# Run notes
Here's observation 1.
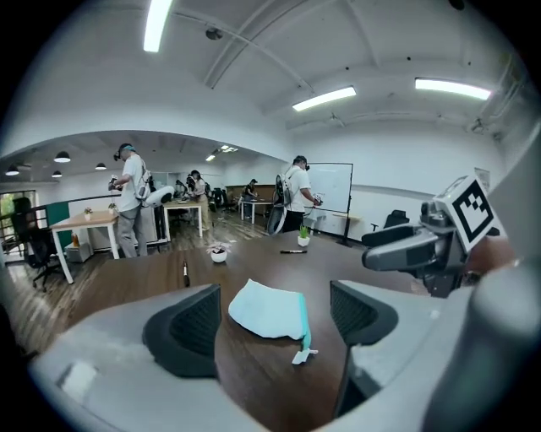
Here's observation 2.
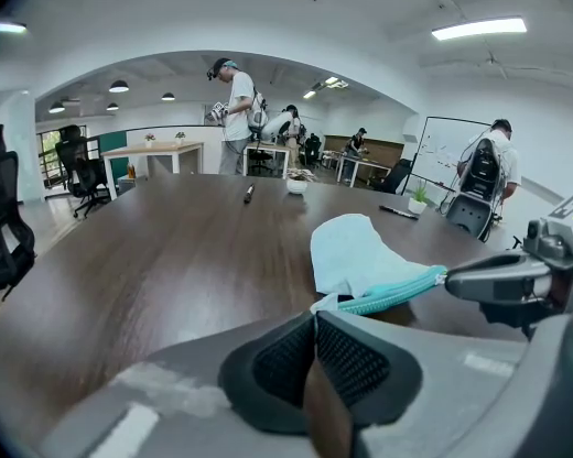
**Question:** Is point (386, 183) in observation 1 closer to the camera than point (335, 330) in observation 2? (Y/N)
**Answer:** N

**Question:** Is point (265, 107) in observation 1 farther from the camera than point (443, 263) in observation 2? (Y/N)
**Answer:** Y

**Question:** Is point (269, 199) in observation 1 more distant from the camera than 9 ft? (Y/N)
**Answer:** Y

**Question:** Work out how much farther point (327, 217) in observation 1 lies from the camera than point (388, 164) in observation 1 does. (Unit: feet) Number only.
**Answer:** 4.0

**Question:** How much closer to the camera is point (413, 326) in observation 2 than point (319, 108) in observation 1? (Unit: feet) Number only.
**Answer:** 7.0

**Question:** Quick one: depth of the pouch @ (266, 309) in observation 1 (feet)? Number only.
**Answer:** 0.8

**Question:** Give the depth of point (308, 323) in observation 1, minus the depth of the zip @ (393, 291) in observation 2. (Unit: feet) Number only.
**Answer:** 0.3

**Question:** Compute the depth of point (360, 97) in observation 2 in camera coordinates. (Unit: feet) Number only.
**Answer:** 12.1

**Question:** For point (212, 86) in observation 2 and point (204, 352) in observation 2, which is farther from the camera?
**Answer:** point (212, 86) in observation 2

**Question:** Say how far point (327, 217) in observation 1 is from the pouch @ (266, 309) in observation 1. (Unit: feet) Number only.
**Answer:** 11.0

